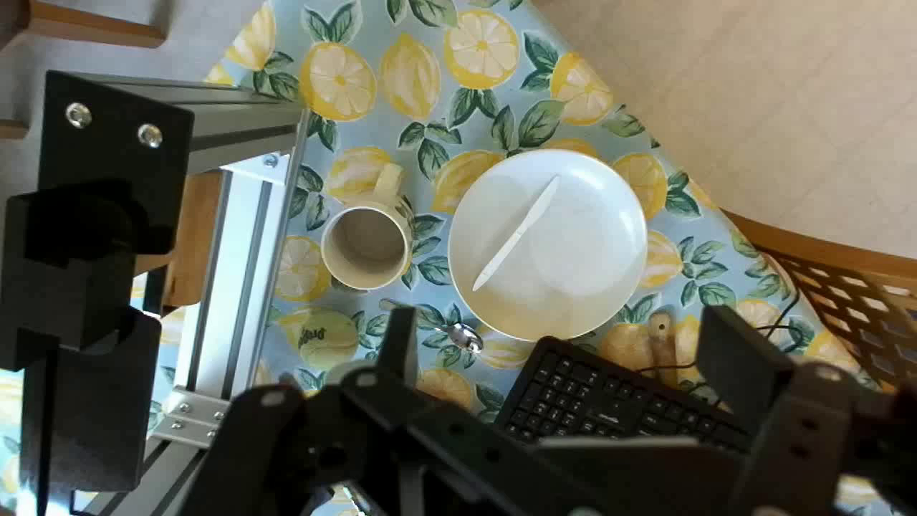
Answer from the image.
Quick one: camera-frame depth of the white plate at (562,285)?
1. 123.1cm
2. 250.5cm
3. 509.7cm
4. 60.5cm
4.

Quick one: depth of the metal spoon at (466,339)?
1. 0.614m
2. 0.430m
1.

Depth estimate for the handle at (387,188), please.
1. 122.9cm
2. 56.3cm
2.

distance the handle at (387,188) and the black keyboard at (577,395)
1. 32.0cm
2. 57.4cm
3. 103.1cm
1.

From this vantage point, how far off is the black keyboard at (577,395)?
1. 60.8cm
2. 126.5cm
1.

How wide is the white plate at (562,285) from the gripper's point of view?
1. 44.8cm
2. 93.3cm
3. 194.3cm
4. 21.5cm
4.

